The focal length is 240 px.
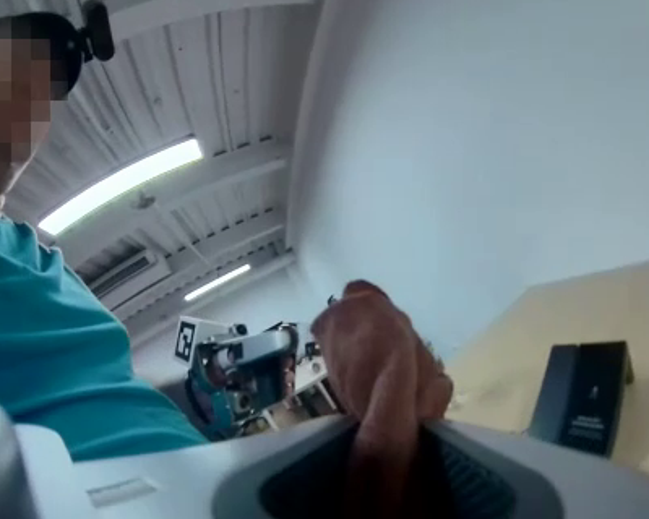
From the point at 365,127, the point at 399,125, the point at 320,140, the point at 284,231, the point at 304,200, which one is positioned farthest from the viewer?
the point at 284,231

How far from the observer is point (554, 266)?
25.93 inches

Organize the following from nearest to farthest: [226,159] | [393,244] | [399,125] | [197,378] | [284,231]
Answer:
[197,378]
[399,125]
[393,244]
[226,159]
[284,231]

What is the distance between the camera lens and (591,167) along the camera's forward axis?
17.71 inches

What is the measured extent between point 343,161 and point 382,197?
19.42 inches

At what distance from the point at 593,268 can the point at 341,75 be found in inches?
66.36

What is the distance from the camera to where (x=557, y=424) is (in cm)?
16.9

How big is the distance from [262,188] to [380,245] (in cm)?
227.8

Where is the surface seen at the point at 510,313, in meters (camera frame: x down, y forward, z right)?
(0.171, 0.668, 0.631)

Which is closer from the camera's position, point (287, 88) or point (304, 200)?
point (287, 88)

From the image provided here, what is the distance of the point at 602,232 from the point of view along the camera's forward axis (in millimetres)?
460

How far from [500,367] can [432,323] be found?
4.211 feet

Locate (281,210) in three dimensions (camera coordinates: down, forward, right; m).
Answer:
(-0.801, 4.084, -0.700)

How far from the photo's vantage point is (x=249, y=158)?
250.5 cm

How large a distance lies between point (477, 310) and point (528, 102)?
40.13 inches

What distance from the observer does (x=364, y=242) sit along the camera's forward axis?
6.917 ft

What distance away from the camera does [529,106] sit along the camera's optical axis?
0.57 m

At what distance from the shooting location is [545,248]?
676 mm

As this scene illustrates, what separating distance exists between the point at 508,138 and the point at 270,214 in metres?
3.88

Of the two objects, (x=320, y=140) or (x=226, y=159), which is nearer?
(x=320, y=140)

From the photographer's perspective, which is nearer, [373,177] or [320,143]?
[373,177]

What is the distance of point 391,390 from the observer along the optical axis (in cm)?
8.2

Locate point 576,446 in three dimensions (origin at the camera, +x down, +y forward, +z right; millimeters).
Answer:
(205, 129, 275)
